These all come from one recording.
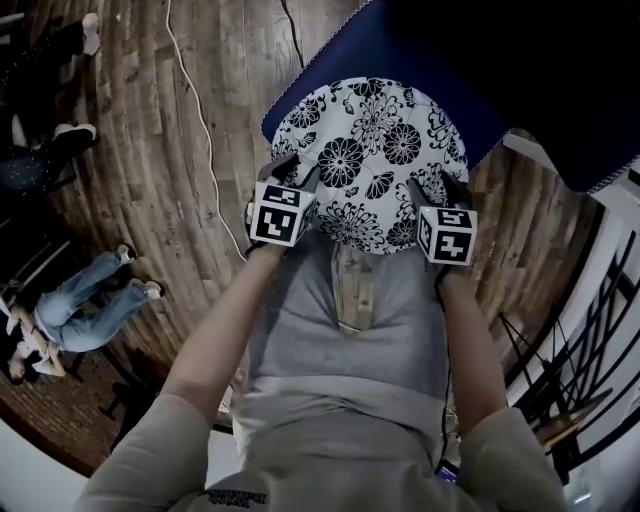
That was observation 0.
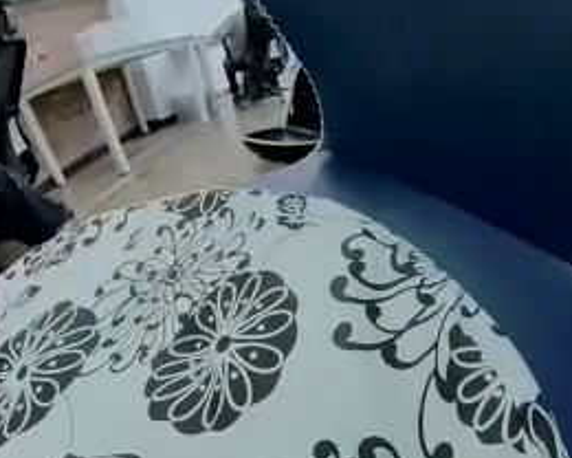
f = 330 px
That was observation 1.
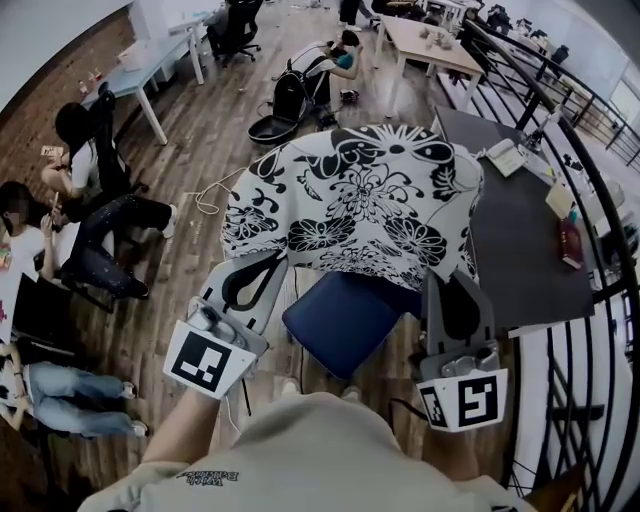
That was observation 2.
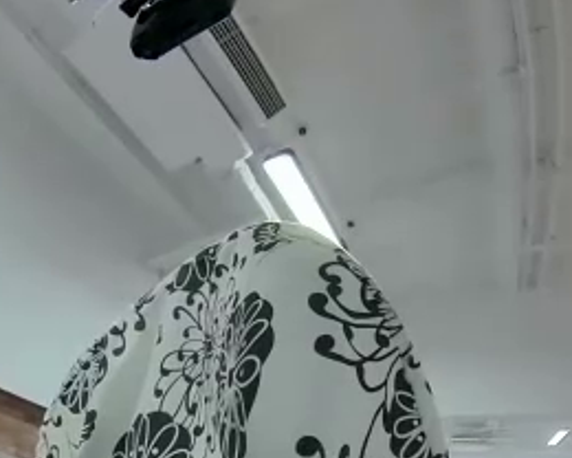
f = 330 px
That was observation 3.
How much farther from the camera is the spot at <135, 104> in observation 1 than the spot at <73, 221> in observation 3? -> 74.9 centimetres
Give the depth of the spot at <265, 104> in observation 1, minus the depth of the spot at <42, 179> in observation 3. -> 120.9 centimetres
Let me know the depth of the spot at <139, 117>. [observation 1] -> Roughly 337.0 centimetres
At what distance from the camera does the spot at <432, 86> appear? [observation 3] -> Roughly 285.5 centimetres
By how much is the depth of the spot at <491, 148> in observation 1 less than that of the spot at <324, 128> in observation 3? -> 313.2 centimetres
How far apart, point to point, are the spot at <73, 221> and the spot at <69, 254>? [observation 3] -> Roughly 27.9 centimetres
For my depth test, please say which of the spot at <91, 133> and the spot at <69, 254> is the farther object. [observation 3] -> The spot at <91, 133>
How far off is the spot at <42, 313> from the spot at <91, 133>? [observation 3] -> Roughly 161.8 centimetres
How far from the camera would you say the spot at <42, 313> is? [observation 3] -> Roughly 217.4 centimetres
